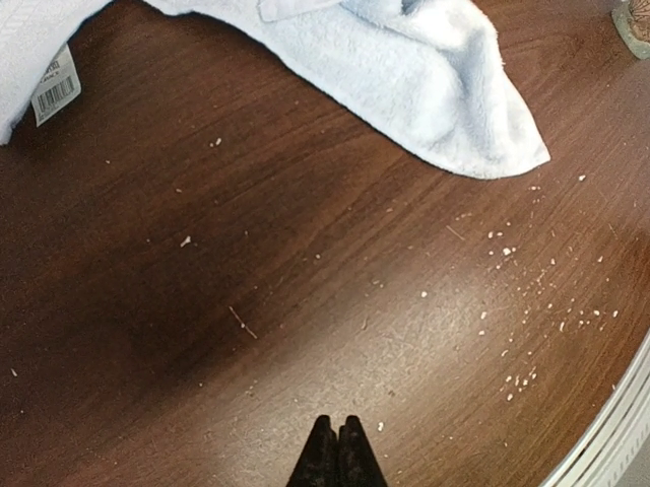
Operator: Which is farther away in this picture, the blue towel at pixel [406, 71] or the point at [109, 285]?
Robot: the blue towel at pixel [406, 71]
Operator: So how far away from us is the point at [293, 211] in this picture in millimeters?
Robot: 154 mm
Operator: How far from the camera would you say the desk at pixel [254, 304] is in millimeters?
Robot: 149 mm
